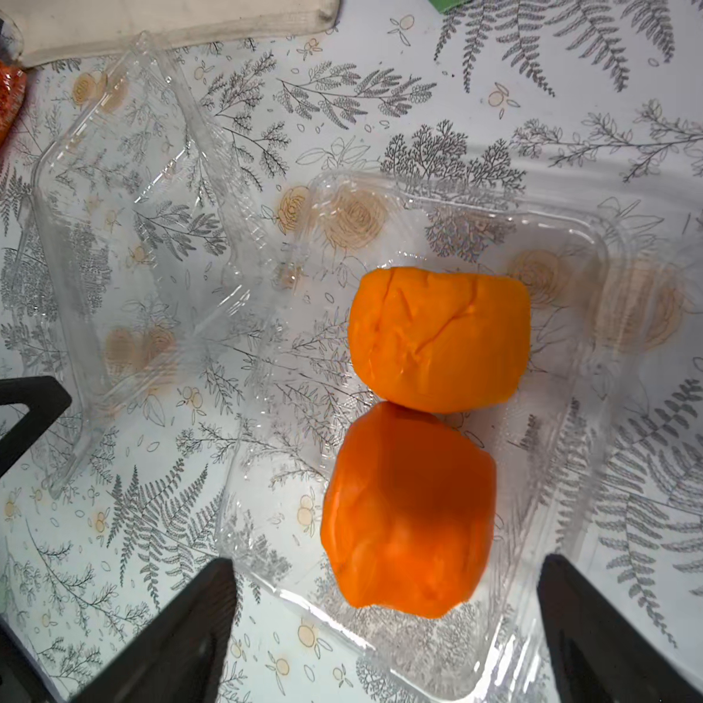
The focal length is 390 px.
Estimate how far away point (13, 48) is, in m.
0.376
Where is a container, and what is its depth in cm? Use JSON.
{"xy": [371, 221], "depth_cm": 22.2}
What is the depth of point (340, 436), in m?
0.220
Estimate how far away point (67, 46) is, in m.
0.343
